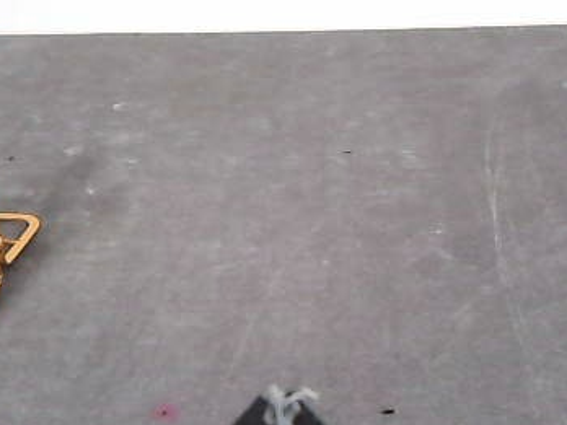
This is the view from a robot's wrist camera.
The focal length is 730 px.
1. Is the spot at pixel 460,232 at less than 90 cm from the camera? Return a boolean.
True
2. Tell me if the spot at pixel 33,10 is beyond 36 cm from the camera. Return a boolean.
True
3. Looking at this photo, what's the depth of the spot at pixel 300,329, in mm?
334 mm
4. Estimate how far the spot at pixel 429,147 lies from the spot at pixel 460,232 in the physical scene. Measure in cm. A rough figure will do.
11 cm
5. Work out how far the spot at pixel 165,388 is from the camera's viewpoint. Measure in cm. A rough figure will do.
30 cm
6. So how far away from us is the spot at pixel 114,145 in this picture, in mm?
513 mm
